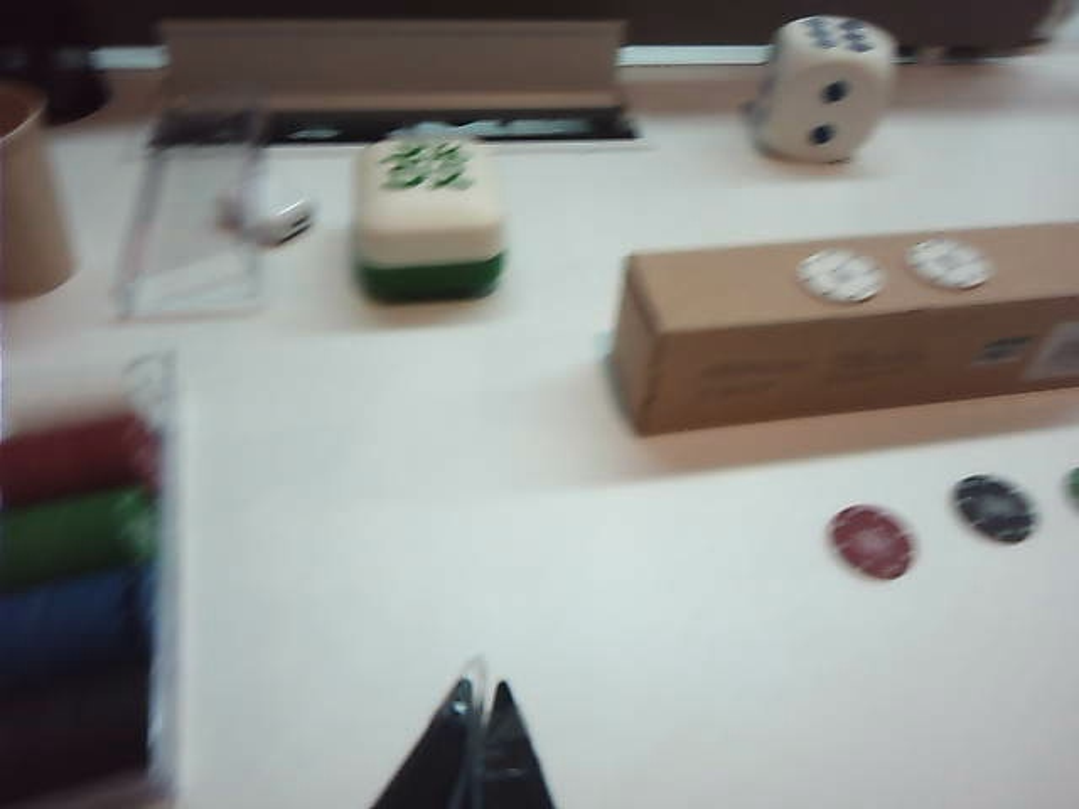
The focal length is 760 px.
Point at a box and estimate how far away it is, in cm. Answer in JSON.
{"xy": [725, 341], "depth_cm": 35.8}
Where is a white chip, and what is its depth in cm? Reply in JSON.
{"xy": [840, 277], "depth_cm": 37.9}
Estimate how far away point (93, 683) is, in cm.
25.8
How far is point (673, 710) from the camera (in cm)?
29.7
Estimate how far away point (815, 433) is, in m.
0.40
